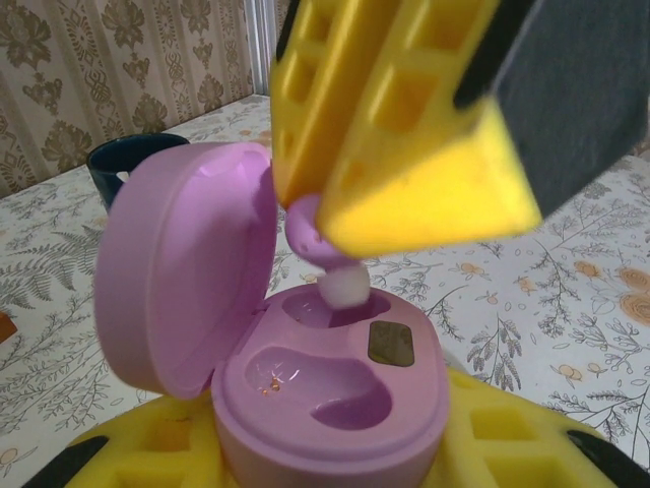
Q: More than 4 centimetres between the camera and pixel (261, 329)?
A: yep
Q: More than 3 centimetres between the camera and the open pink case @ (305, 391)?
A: yep
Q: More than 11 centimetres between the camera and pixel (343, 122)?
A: nope
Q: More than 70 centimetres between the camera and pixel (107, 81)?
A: nope
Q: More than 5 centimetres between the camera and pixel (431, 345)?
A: yep
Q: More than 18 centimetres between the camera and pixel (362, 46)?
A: nope
